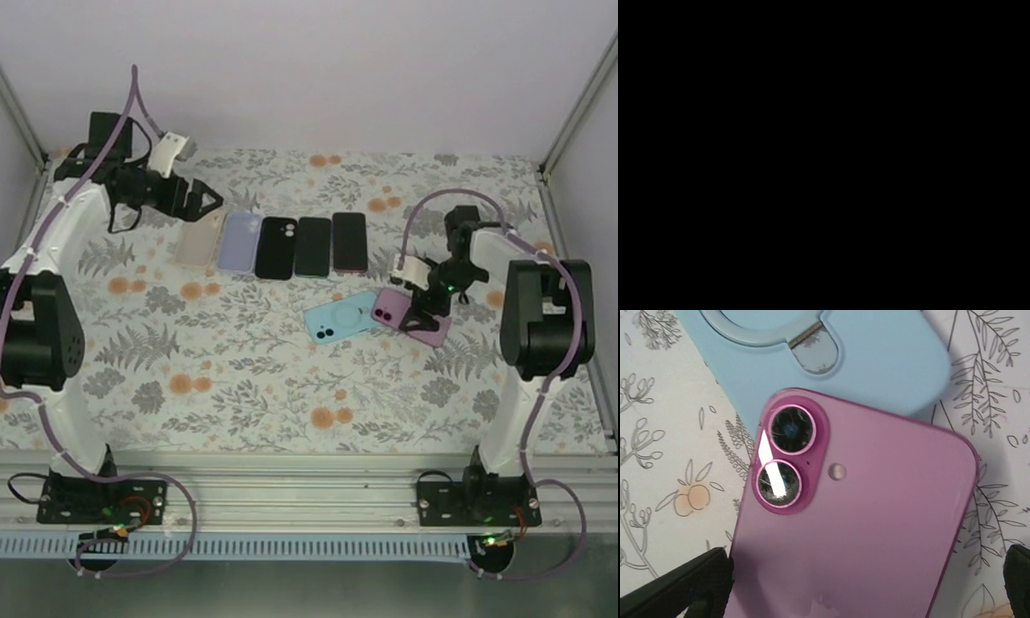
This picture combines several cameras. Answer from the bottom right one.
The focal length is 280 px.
Left/right offset of the light blue case near (x=866, y=355) with respect to the end effector? Answer: Left by 0.2 cm
what's the in-plane offset to the purple phone near (x=860, y=522) from the tool tip's line Answer: Left by 0.3 cm, up by 1.8 cm
Identify whether the end effector should move up or down in the wrist image to point at the light blue case near (x=866, y=355). Answer: Up
Determine if the end effector, advanced 8 cm along its pointing direction, would still be short of the light blue case near (x=866, y=355). Answer: No
Give the depth of the purple phone near (x=860, y=522) relative to the camera. Answer: About 8.8 cm
